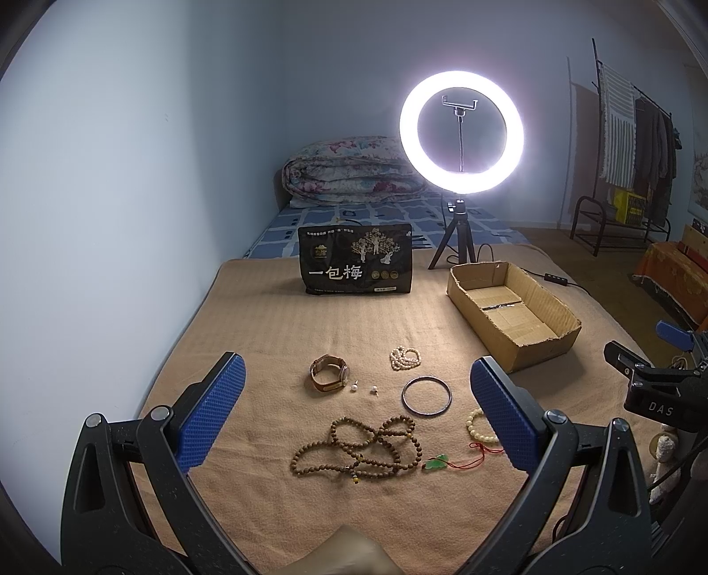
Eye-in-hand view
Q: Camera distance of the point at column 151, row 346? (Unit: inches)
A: Around 15.1 inches.
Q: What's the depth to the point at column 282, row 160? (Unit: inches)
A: About 53.3 inches.
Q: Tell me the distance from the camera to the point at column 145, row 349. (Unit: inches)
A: Looks like 14.4 inches.
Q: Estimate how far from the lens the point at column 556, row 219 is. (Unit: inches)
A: 72.6 inches from the camera.
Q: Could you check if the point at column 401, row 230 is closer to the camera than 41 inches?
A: yep
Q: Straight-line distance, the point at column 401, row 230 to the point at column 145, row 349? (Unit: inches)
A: Roughly 21.3 inches.
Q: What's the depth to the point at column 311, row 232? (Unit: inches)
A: It's about 21.7 inches away.
